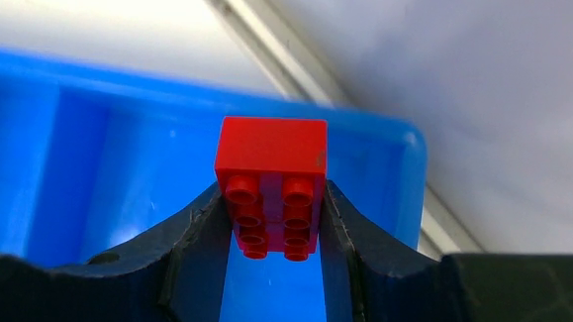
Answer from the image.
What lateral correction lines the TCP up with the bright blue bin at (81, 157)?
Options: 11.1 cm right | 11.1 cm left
11.1 cm left
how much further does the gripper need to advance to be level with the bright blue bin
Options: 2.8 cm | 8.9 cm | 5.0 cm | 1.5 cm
5.0 cm
